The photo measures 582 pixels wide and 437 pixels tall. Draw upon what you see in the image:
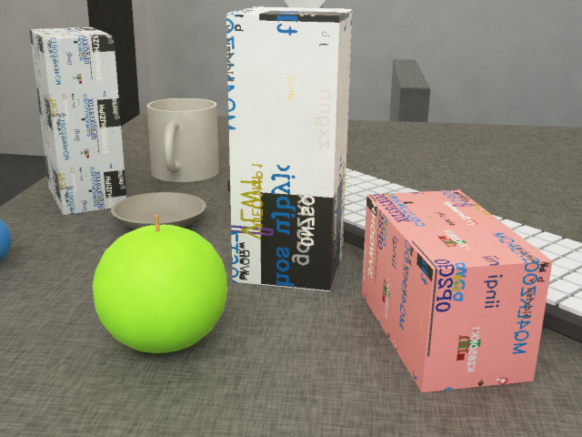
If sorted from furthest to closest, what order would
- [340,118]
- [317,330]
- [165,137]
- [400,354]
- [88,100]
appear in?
[165,137] > [88,100] > [340,118] > [317,330] > [400,354]

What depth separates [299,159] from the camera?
46.9cm

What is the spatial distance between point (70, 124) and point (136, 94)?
9.497 feet

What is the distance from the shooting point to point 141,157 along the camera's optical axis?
0.837 m

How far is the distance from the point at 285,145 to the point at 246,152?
0.028 m

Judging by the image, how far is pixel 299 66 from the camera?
446 millimetres

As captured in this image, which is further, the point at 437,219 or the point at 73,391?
the point at 437,219

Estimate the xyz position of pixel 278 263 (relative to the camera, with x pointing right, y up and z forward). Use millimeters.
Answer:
(-9, -33, 500)

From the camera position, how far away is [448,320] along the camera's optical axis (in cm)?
36.8

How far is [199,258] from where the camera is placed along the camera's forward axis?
39.8 cm

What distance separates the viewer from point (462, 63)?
10.950ft

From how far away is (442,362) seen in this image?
14.87 inches

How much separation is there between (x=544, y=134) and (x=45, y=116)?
0.683 meters

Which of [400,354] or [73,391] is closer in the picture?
[73,391]

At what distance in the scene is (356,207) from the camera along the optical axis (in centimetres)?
62.5

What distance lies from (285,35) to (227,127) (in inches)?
22.24

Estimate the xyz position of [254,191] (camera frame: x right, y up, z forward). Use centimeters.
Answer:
(-2.6, 1.9, 48.4)

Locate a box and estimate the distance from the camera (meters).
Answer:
(287, 143), 0.466 meters

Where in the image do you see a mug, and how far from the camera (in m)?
(185, 139), 0.730 m
